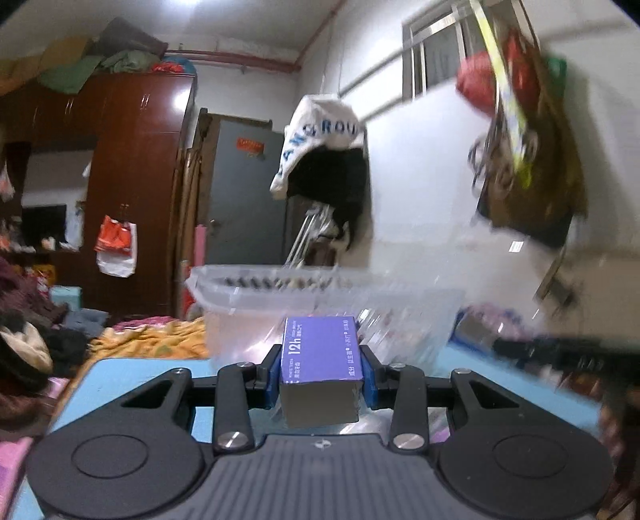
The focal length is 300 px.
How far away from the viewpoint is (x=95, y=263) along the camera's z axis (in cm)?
191.1

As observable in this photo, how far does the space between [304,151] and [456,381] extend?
53.58 inches

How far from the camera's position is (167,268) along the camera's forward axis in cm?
219.5

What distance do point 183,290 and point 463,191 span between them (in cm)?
226.7

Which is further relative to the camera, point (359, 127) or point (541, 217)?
point (359, 127)

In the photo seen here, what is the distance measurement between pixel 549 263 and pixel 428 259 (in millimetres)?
511

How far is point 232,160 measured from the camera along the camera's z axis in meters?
2.534

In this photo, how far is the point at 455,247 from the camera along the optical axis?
0.961m

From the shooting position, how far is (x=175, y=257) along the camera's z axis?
2403mm

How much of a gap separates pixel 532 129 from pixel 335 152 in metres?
1.109

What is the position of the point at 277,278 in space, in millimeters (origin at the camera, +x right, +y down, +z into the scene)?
(-54, -7, 382)

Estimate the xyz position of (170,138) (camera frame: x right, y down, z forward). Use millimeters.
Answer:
(-1224, -1194, 2002)

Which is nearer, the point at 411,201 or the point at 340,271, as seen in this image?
the point at 340,271

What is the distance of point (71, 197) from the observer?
202.2 centimetres

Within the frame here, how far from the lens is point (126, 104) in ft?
5.788

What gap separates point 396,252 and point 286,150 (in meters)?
0.710

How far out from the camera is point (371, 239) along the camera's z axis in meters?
1.467

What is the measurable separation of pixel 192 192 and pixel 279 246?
0.999m

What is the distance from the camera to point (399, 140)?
1.250m

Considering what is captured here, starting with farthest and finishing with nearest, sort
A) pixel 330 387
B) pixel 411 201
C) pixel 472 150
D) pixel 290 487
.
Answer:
pixel 411 201 > pixel 472 150 > pixel 330 387 > pixel 290 487

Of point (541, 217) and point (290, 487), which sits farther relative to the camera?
point (541, 217)

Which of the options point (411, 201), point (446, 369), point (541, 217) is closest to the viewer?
point (446, 369)

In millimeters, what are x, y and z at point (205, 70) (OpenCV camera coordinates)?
(-1233, -2293, 2412)
